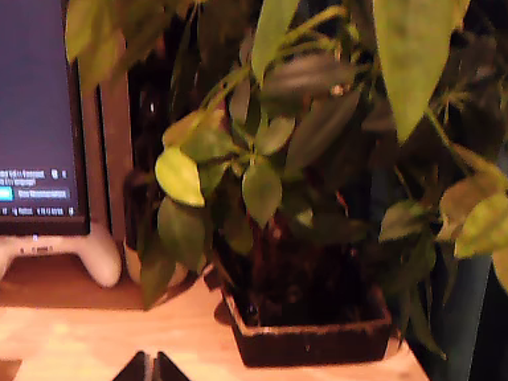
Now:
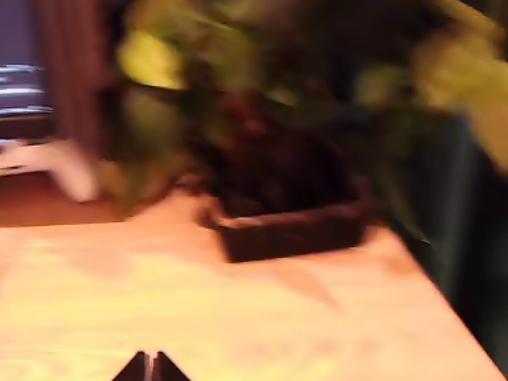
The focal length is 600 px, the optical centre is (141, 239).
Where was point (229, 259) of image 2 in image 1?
[248, 364]
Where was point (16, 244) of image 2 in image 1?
[41, 328]
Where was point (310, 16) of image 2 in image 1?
[338, 152]
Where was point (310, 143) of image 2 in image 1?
[332, 251]
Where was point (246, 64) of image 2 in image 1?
[275, 192]
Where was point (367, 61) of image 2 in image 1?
[391, 192]
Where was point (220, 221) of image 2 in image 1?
[240, 327]
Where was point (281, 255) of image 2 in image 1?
[299, 364]
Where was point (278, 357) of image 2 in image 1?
out of view
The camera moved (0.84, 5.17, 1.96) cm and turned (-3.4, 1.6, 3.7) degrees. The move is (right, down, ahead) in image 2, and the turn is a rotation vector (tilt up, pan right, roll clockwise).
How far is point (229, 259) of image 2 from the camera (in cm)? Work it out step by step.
Match in image 1: (248, 364)
Lens distortion: small
Corrected for the turn = (248, 364) rotated by (3.4, -1.6, -3.7) degrees = (236, 320)
Parallax in y = 320 - 259 = 61 px
Pixels from centre = 320 - 239 = 81 px
Depth = (focal length * move down - pixels from centre * move ahead) / parallax = (600 * 5.17 - 81 * 1.96) / 61 = (3102 - 158.76) / 61 = 2943.24 / 61 = 48.2 cm
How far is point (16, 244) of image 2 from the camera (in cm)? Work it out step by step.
Match in image 1: (41, 328)
Lens distortion: small
Corrected for the turn = (41, 328) rotated by (3.4, -1.6, -3.7) degrees = (29, 299)
Parallax in y = 299 - 244 = 55 px
Pixels from centre = 299 - 239 = 60 px
Depth = (focal length * move down - pixels from centre * move ahead) / parallax = (600 * 5.17 - 60 * 1.96) / 55 = (3102 - 117.6) / 55 = 2984.4 / 55 = 54.3 cm
